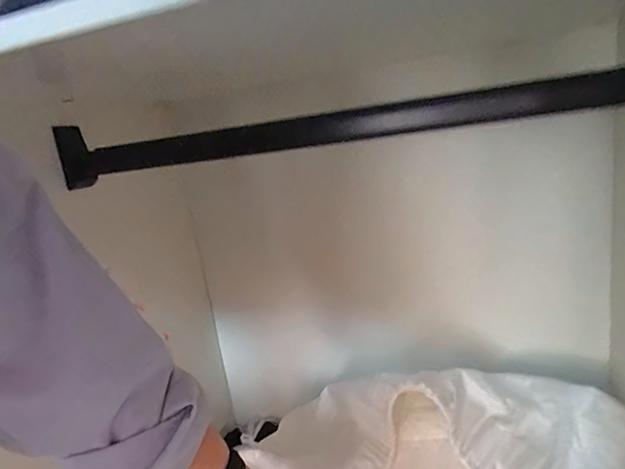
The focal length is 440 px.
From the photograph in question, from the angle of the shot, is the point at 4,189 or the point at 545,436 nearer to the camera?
the point at 4,189

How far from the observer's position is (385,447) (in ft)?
1.880

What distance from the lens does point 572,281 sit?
63.8 cm

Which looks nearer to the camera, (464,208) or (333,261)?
(464,208)

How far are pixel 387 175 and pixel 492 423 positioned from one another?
37.4cm

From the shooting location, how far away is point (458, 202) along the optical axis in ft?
2.056

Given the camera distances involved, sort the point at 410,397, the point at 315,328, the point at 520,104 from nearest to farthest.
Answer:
the point at 520,104, the point at 410,397, the point at 315,328

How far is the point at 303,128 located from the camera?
482 millimetres

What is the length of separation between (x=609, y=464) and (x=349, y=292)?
0.488 m

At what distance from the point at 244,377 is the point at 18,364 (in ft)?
2.506

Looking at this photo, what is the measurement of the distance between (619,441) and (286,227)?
0.620m

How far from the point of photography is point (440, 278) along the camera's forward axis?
775mm

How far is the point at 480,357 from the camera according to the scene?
0.800 m

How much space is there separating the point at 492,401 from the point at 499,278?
205mm

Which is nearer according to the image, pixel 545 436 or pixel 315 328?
pixel 545 436

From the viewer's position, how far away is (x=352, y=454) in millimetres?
588

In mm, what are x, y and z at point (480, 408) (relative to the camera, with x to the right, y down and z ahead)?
(221, 229, 579)

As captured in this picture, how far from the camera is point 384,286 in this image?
0.851m

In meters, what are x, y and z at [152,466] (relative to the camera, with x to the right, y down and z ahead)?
(-0.115, 0.167, 0.319)

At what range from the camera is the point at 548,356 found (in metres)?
0.731

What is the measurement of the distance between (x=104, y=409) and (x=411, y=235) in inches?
22.41

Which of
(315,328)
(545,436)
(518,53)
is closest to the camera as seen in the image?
(518,53)

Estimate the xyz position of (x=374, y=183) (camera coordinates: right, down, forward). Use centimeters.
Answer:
(10.2, -8.4, 71.9)
